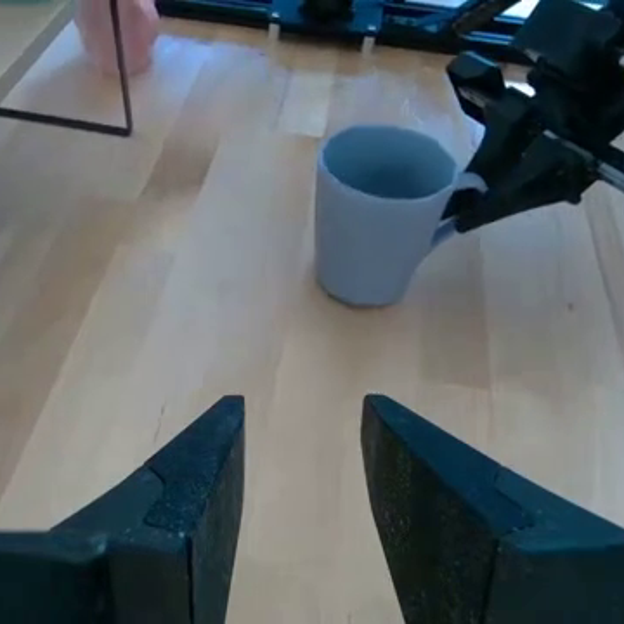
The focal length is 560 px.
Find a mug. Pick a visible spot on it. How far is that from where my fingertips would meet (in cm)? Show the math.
Where the fingertips would meet: pixel (301, 415), depth ≈ 11.0 cm
Mug: pixel (389, 181), depth ≈ 40.0 cm
Forward = object depth − fingertip depth = 40.0 − 11.0 = 29.0 cm
Right of the fingertips ≈ 8.9 cm
Down from the fingertips ≈ -11.7 cm
Total distance = √(forward² + right² + down²) = √(29.0² + 8.9² + (-11.7)²) = 32.5 cm
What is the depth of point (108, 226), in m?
0.452
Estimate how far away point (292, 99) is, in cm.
56.8
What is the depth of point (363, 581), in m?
0.303
